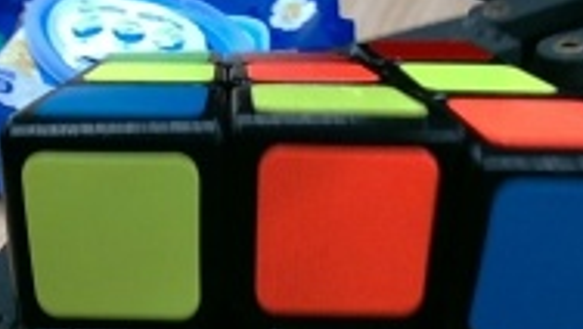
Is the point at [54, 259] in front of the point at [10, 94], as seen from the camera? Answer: Yes.
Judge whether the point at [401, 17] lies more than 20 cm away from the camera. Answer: Yes.
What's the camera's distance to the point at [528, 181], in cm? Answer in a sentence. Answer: From the lens, the point at [528, 181] is about 5.8 cm away.
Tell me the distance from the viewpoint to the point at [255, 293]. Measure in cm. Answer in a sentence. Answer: The camera sees the point at [255, 293] at a depth of 6.0 cm.
